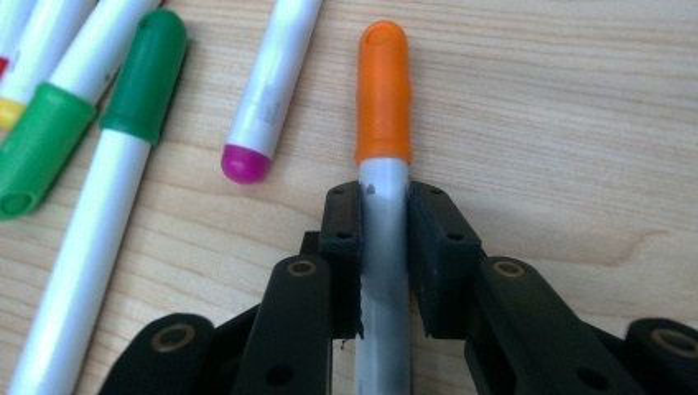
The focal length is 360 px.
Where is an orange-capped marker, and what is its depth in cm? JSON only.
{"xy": [382, 91], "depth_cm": 9.2}
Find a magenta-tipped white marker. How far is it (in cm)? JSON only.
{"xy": [272, 83], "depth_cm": 11.3}
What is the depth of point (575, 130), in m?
0.11
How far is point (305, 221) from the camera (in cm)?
11.6
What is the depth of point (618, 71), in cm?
11.7
